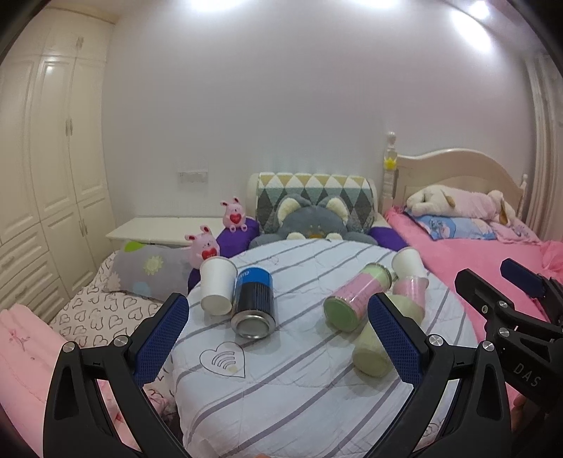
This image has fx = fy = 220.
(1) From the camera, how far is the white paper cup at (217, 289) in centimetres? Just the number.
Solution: 32.8
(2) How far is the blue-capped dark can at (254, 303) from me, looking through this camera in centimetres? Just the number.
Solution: 29.2
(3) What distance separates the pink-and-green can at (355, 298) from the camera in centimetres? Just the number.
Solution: 29.6
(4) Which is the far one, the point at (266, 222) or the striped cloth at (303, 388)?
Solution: point at (266, 222)
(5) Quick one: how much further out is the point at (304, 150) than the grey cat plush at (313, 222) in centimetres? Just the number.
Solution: 20.6
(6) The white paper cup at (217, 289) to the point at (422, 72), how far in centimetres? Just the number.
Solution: 166.4
